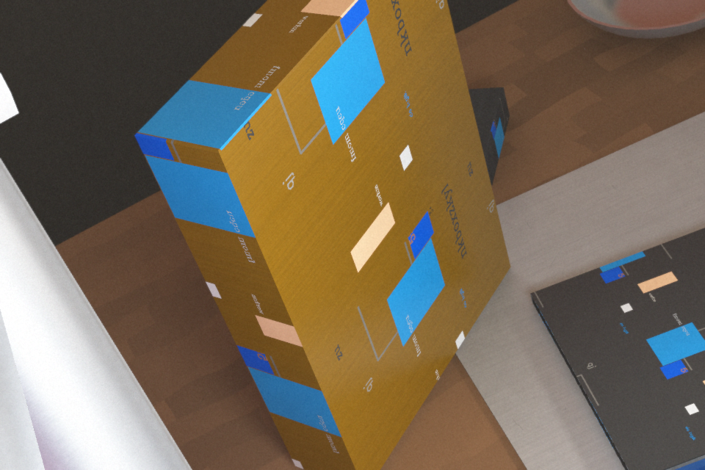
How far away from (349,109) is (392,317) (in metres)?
0.140

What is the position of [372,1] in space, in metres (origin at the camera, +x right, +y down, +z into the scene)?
(0.010, -0.121, 0.605)

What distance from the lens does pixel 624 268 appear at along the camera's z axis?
76.6 centimetres

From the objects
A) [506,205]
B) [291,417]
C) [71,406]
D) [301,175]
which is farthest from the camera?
[506,205]

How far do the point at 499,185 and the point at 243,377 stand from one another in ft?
0.790

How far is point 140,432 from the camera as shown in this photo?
424mm

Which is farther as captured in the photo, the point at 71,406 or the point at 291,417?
the point at 291,417

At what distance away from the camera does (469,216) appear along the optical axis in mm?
741

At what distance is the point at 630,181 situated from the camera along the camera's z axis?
2.755 feet

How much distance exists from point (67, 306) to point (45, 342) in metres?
0.016

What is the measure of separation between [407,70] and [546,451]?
23.8 cm

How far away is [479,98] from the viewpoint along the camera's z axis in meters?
0.912

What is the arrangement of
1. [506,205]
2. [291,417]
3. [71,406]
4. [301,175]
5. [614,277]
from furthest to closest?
[506,205], [614,277], [291,417], [301,175], [71,406]

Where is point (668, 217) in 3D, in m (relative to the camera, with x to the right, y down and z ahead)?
(0.217, -0.012, 0.803)

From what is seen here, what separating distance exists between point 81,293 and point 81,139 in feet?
6.201

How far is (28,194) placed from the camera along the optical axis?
216.5 centimetres

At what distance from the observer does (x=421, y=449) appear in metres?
0.717

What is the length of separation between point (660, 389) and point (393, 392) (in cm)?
15.7

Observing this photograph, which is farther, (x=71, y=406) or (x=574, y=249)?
(x=574, y=249)

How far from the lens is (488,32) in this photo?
1.029 metres

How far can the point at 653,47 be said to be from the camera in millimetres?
952

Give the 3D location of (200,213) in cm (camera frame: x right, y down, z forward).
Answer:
(-7.5, -1.1, 57.5)

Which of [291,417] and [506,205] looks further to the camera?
[506,205]
